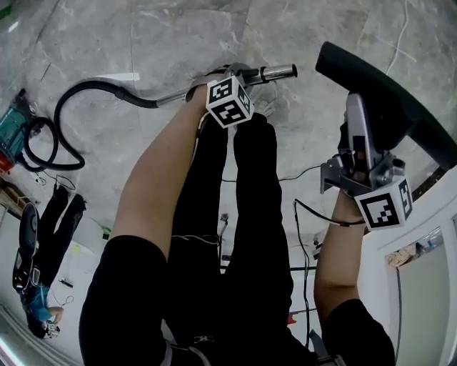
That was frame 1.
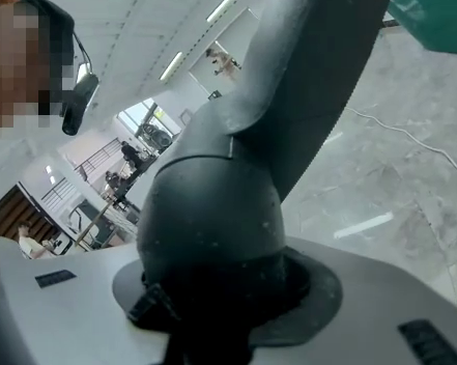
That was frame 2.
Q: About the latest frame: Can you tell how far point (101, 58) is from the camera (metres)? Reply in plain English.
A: Point (101, 58) is at a depth of 2.0 m.
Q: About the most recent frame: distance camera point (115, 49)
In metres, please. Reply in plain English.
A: The distance from the camera to point (115, 49) is 2.1 m.
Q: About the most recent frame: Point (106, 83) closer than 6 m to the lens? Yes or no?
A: yes
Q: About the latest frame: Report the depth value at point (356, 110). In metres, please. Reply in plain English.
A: The estimated depth of point (356, 110) from the camera is 0.7 m.
